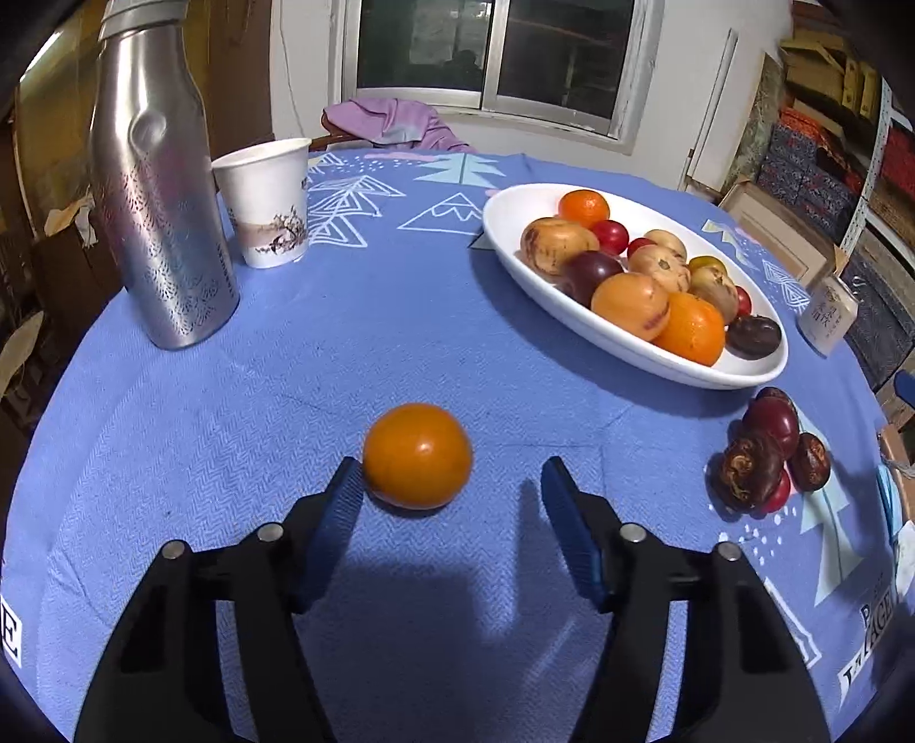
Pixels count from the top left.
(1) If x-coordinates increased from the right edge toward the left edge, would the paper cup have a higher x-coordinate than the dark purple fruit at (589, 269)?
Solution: yes
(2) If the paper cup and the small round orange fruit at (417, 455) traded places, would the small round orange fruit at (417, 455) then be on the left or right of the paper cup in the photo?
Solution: left
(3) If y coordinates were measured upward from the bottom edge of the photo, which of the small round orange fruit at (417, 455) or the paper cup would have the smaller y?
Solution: the small round orange fruit
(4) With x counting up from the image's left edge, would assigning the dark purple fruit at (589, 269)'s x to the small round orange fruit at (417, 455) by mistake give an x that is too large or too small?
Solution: too large
